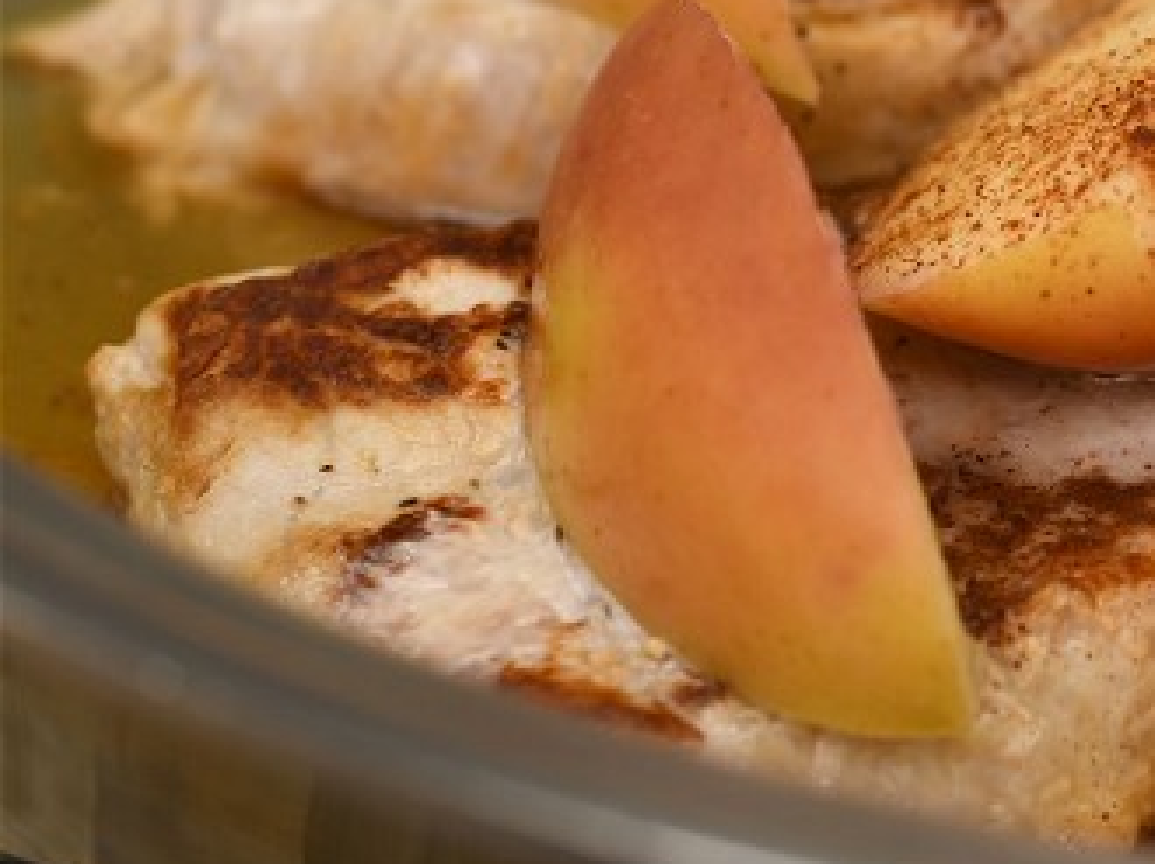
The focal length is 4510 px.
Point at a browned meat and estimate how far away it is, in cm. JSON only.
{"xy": [481, 575], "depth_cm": 39.6}
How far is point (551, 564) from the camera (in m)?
0.397
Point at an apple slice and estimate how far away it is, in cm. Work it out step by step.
Location: (729, 404)
Edge pixels: (610, 54), (855, 732)
Span in the image = √((855 − 610)² + (732 − 54)²) = 721 px
True span ≈ 6.0 cm
Depth = focal length × true span ÷ span in the image = 4510 × 6.0 ÷ 721 = 37.5 cm
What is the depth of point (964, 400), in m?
0.419
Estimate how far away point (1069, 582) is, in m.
0.398
